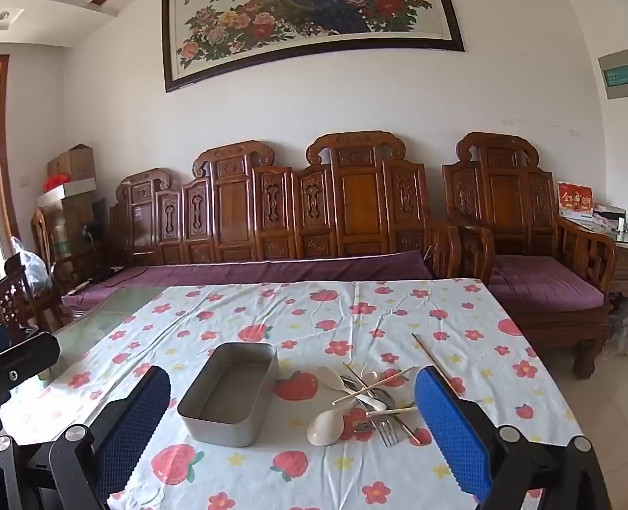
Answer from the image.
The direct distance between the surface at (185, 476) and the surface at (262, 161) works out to one hundred fifty-six centimetres.
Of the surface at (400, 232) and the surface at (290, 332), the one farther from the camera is the surface at (400, 232).
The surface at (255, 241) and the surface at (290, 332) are one hundred five centimetres apart.
